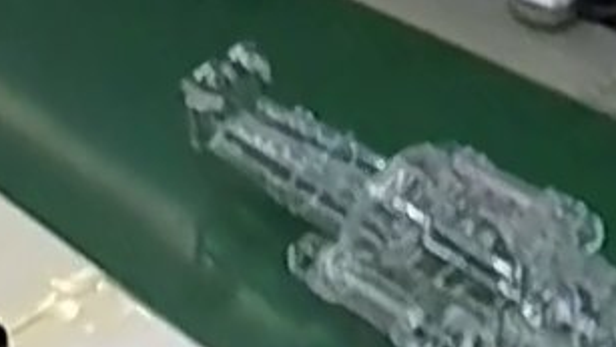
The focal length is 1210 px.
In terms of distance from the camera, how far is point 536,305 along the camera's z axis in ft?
1.738

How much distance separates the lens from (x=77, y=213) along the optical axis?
1540 millimetres

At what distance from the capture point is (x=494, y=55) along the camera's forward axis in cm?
77.8

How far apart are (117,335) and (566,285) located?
0.668 ft

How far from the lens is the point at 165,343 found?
562mm

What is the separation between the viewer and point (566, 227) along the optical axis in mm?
563

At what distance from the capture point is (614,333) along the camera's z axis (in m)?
0.516

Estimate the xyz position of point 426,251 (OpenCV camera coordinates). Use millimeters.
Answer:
(54, 36, 570)

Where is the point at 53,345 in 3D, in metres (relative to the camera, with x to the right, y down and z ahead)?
(-0.117, 0.079, 0.557)

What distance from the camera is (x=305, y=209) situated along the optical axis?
0.612 meters

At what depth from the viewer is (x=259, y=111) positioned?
649 mm

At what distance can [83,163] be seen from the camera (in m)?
1.521

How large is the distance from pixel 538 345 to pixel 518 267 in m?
0.035

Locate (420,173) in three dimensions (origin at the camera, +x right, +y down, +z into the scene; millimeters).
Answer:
(52, 0, 576)
